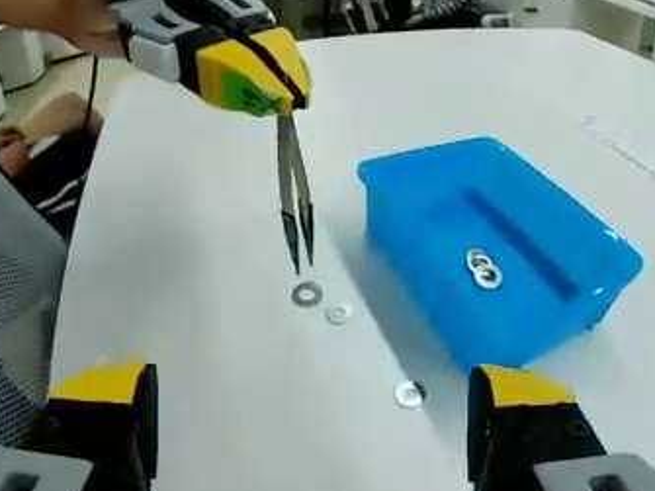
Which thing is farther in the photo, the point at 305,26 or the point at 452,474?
the point at 305,26

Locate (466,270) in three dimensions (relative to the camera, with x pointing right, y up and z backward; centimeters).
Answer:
(9.1, -1.8, -26.3)

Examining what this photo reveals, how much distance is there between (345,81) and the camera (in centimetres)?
54.2

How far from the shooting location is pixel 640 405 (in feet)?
0.569

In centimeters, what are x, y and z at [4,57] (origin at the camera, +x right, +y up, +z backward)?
(-305.9, 163.7, -271.3)

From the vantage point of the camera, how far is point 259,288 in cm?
26.0

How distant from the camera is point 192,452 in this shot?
176 mm

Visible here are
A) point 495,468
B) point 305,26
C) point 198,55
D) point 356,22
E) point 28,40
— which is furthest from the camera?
point 28,40

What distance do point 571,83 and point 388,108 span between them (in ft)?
1.155

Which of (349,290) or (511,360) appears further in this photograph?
(349,290)

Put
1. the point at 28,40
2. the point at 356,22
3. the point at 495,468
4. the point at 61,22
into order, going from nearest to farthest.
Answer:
1. the point at 495,468
2. the point at 61,22
3. the point at 356,22
4. the point at 28,40

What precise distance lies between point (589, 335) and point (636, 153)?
0.989 ft

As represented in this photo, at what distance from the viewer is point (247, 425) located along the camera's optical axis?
0.190 m

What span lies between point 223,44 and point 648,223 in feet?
1.193

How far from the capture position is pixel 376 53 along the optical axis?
0.645 metres

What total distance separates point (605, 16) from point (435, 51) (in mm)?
2837

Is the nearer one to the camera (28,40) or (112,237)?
(112,237)

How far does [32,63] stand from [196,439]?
4.308 meters

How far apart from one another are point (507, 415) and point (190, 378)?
16.0 cm

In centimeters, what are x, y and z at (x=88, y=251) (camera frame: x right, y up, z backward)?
(-18.4, -1.0, -28.4)

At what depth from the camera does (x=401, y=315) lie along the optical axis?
0.792 ft

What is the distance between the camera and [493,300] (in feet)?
0.794

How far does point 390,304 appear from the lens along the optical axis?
0.249 meters
